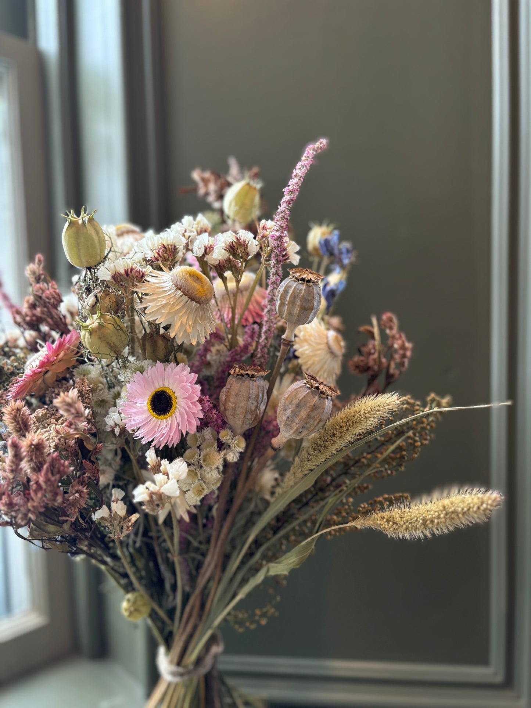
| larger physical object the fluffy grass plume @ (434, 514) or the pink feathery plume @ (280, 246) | pink feathery plume |
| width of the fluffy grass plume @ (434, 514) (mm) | 20 |
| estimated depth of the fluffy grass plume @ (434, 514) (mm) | 319 |
